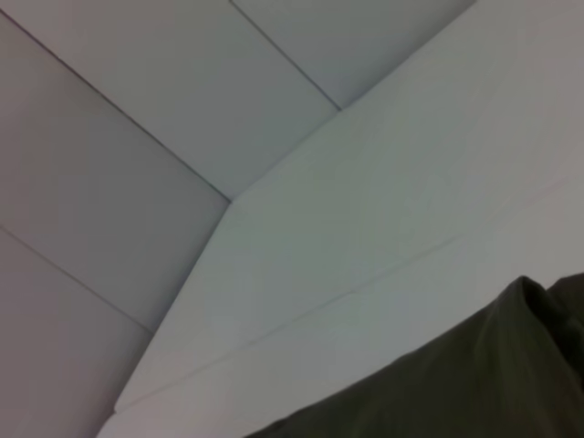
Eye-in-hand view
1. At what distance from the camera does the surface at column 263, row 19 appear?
1.003 m
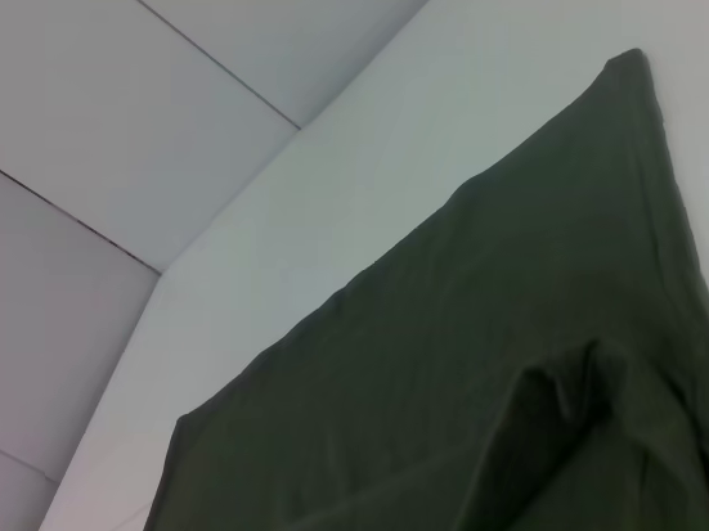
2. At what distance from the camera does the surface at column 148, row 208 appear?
1.249 m
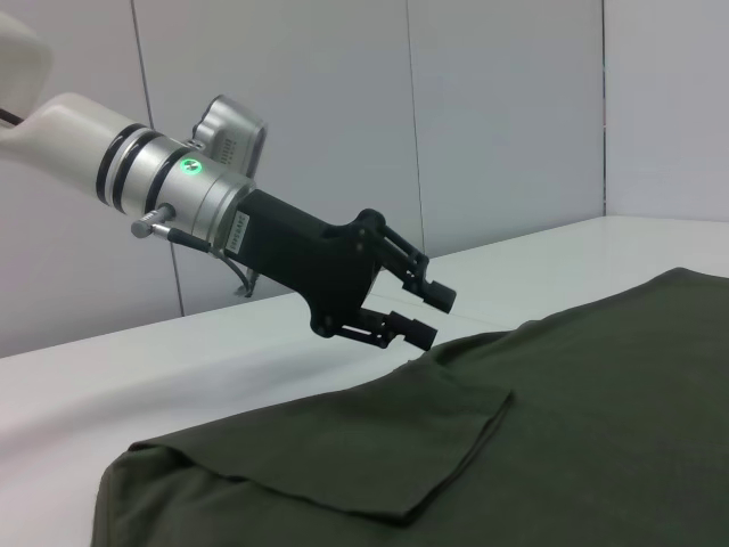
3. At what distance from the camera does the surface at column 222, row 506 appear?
0.388 m
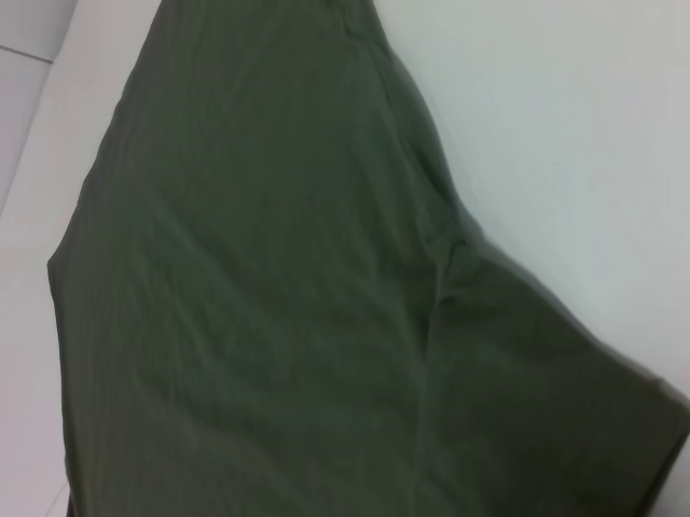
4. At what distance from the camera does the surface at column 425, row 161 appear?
0.268 m
